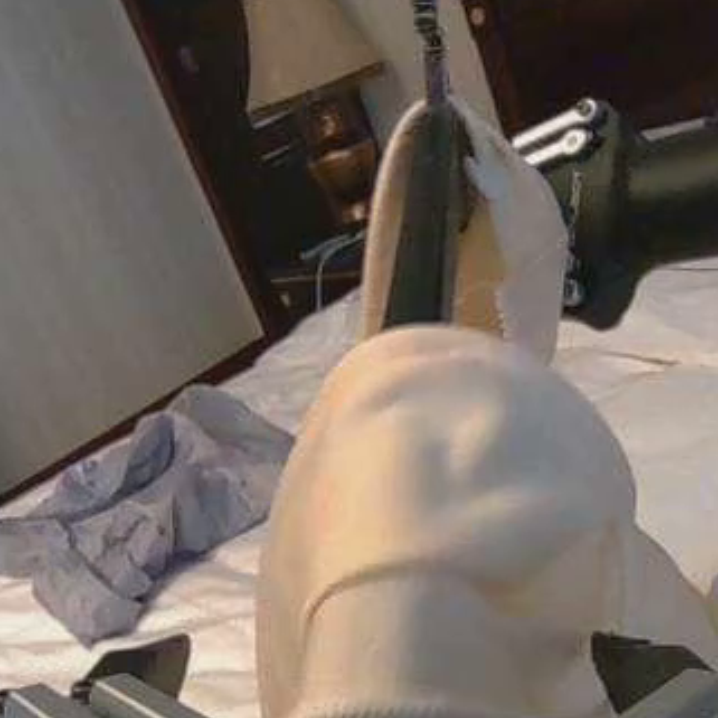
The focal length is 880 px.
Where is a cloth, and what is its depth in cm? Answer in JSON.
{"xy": [150, 504], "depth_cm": 109.6}
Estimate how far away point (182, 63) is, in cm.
360.0
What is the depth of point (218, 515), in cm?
114.7
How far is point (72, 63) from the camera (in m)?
3.471
